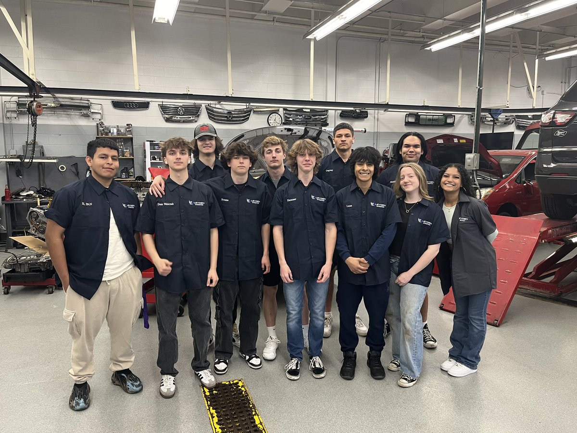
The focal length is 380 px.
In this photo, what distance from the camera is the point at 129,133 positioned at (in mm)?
8219

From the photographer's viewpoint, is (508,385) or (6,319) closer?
(508,385)

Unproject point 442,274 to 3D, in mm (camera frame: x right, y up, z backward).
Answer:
(1120, -421, -2736)

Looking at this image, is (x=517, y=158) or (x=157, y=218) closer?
(x=157, y=218)

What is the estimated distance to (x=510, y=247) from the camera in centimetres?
382

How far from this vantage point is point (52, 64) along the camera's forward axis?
7742 millimetres

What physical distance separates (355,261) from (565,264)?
3.35m

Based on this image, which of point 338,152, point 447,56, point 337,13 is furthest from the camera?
point 447,56

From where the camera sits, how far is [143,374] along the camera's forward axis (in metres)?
2.69

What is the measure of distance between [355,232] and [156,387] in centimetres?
169

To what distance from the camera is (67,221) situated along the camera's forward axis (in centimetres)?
215

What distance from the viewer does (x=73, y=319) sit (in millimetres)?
2215

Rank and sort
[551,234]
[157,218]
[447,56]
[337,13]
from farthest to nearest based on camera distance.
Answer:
[447,56], [337,13], [551,234], [157,218]

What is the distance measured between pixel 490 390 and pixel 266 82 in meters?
8.22

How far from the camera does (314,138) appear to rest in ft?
16.1

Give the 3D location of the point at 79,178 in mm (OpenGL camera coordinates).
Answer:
(-4372, 798, -7859)

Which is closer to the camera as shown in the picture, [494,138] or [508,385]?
[508,385]

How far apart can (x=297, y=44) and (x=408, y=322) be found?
846 centimetres

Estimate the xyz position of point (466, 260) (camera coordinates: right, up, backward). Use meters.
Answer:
(1.19, -0.29, -2.52)

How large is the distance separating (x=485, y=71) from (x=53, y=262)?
482 inches

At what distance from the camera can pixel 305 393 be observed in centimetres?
246

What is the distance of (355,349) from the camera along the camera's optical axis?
9.14 feet

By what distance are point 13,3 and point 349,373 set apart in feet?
30.4
